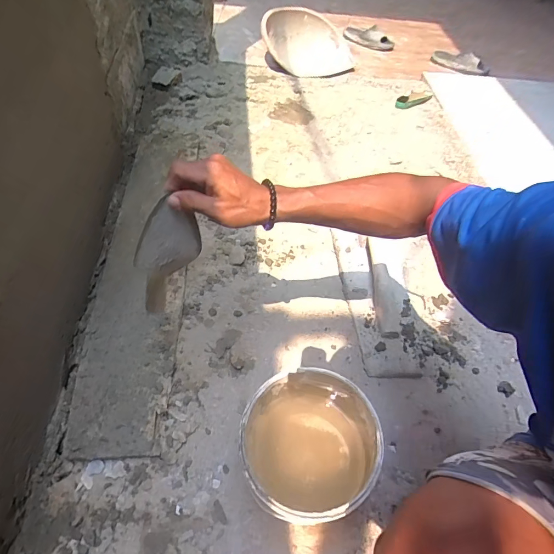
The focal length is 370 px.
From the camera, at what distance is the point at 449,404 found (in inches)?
27.62

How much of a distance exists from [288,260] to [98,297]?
0.423 m

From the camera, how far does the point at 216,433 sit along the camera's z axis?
0.641m

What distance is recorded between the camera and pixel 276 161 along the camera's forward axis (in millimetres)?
1125

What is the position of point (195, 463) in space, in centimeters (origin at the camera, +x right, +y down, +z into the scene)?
(-13.5, 30.9, 61.5)

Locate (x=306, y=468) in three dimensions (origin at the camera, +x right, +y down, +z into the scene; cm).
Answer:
(4.7, 30.3, 58.8)

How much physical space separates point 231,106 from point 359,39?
0.996 m

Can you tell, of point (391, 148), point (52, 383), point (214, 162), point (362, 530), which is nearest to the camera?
point (214, 162)

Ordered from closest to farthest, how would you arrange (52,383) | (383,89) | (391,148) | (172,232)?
(172,232) → (52,383) → (391,148) → (383,89)

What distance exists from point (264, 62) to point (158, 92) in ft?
2.034

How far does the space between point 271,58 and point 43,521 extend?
72.15 inches

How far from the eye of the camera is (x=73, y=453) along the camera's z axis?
1.924 ft

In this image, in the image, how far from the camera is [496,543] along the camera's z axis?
0.253 meters

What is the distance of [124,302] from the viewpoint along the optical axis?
74.6 centimetres

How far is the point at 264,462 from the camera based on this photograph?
586 mm

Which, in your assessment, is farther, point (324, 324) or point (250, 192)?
point (324, 324)

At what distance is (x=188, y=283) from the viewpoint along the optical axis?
810 millimetres

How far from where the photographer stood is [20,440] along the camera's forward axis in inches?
21.58

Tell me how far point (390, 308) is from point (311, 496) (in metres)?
0.388

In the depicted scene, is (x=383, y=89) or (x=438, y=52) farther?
(x=438, y=52)

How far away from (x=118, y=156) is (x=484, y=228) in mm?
986

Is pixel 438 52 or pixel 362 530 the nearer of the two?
pixel 362 530

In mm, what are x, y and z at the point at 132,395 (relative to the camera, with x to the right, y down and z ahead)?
(-252, 206, 649)
